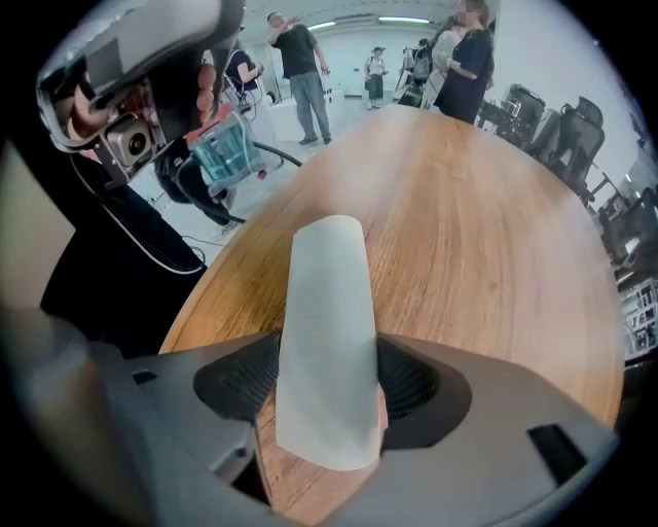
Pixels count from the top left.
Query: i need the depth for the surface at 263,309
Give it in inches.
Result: The camera is 5 in from the surface at 263,309.
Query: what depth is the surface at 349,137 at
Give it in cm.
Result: I'd say 28 cm.
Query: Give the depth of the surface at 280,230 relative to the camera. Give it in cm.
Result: Maybe 17 cm.
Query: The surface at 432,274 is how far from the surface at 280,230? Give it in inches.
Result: I'd say 7 in.
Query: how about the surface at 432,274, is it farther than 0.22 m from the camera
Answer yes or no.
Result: no
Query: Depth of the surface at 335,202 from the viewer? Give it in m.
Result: The camera is 0.19 m from the surface at 335,202.
